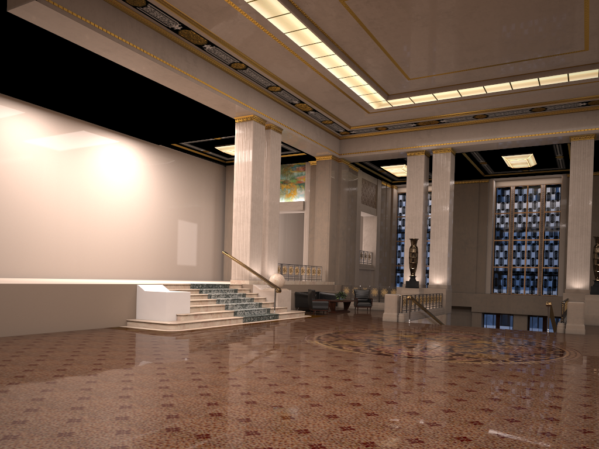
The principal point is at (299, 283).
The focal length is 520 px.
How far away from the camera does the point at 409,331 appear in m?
12.6

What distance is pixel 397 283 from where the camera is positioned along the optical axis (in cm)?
2835

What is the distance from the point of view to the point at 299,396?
5.34 m

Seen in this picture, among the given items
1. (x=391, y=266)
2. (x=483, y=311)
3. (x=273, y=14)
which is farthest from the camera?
(x=391, y=266)

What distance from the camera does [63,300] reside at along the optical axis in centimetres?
1042

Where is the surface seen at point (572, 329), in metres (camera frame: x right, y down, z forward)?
(6.89, 1.16, 12.99)

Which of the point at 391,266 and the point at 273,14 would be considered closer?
the point at 273,14

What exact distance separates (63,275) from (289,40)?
1034 cm

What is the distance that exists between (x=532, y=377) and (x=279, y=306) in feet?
32.7

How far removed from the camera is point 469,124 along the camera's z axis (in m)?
19.2

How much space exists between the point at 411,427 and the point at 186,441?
1845 millimetres

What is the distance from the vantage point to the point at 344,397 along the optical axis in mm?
5340

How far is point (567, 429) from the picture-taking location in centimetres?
437

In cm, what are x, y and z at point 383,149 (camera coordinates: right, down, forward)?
(340, -541, 2086)

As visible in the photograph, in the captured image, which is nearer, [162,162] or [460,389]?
[460,389]

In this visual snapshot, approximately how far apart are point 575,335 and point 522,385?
749 centimetres

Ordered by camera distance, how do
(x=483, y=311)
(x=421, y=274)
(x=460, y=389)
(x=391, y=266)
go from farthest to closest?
(x=391, y=266) > (x=483, y=311) > (x=421, y=274) > (x=460, y=389)

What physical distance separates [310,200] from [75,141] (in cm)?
970

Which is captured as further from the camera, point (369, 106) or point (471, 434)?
point (369, 106)

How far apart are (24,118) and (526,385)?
52.0ft

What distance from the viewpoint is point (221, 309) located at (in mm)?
13686

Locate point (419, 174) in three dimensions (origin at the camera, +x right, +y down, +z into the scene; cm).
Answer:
(474, -430, 2031)

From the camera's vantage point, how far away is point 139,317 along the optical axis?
12.1 metres
